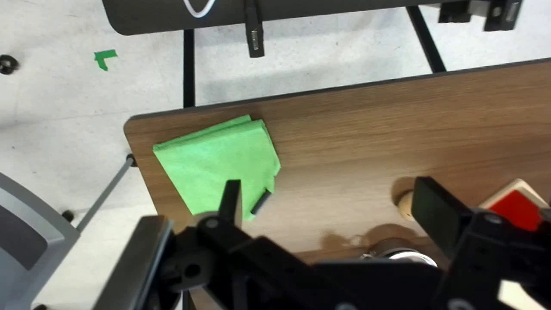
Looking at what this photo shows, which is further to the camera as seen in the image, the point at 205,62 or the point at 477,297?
the point at 205,62

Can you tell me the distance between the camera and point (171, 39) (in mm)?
1010

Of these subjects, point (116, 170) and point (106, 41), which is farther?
point (116, 170)

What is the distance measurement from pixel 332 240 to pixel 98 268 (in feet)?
4.78

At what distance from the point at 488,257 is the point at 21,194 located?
970 mm

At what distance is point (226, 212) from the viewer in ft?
0.41

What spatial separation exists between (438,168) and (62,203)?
1.44m

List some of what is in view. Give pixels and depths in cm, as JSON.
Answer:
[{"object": "towel", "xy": [215, 168], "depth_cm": 44.3}, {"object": "table", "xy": [344, 128], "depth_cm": 42.9}]

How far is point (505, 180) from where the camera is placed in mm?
475

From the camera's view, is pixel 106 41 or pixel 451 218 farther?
pixel 106 41

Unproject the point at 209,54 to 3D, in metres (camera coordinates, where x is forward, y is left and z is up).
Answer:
(1.020, 0.212, 0.326)

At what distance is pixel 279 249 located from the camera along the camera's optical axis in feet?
0.30

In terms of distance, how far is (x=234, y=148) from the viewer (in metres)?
0.42

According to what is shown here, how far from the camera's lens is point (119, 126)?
1161 mm

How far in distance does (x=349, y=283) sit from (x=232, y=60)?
1017 mm

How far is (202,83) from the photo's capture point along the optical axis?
1.06m

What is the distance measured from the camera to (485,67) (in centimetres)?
39.4

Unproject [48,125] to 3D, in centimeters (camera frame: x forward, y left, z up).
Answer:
(114.7, 82.2, 10.9)
